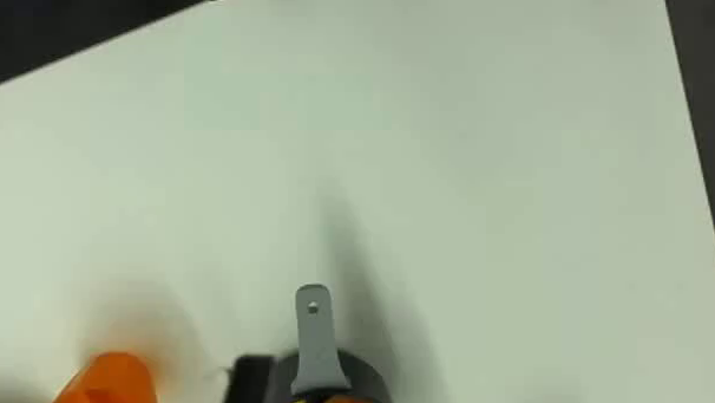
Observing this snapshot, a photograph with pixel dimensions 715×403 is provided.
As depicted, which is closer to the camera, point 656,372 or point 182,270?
point 182,270

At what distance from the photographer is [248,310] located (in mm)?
630

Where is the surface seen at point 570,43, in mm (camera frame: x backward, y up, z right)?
(-595, 105, 142)

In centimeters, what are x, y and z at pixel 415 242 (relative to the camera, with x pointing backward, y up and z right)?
(-62.8, -3.1, 4.2)

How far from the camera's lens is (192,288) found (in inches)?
24.47

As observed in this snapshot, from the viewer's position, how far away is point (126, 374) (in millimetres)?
587

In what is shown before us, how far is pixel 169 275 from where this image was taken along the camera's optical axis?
0.62 m

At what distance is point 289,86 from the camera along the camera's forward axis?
587mm

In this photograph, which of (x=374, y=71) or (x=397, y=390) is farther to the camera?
(x=397, y=390)

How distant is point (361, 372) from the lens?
24.80 inches

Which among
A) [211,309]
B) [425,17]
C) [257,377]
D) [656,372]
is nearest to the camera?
[257,377]

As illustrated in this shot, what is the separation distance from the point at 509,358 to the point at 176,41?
0.34m

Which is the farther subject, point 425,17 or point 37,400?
point 37,400

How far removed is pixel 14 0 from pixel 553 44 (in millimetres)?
871

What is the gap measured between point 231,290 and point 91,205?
4.52 inches

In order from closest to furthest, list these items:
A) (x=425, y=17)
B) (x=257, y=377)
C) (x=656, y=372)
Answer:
(x=257, y=377) → (x=425, y=17) → (x=656, y=372)

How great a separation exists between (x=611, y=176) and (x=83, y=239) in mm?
377

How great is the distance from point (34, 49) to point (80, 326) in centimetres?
71.8

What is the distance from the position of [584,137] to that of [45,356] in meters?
0.42

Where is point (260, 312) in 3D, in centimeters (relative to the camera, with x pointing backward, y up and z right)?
(-63.2, -8.2, -7.2)

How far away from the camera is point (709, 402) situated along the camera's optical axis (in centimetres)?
69.0

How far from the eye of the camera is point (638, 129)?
618mm

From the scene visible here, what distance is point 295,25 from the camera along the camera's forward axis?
0.57 metres
